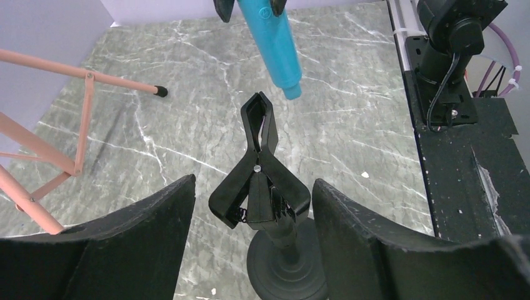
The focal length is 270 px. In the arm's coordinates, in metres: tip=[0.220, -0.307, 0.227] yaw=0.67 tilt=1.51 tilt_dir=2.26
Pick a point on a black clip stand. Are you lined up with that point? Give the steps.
Black clip stand: at (284, 260)
Where the gripper would land if it went straight down: (253, 183)
Error right in the picture ≈ -0.010 m, ignoring height (the point only appears right of the landing spot because of the viewpoint)
Error up in the picture ≈ 0.005 m, ignoring height (the point only appears below the landing spot because of the viewpoint)
Picture right, in the arm's axes = (cos(yaw), sin(yaw)) = (cos(0.67), sin(0.67)) = (0.784, 0.621)
Picture up, in the arm's axes = (-sin(yaw), cos(yaw)) = (-0.621, 0.784)
Move = error right × picture right + error up × picture up = -0.010 × (0.784, 0.621) + 0.005 × (-0.621, 0.784) = (-0.011, -0.002) m
Target = tip + move = (0.220, -0.307) + (-0.011, -0.002) = (0.209, -0.309) m
Length of the move = √((-0.011)² + (-0.002)²) = 0.011 m
Lined up (within 0.02 m)? 0.011 < 0.02, so yes
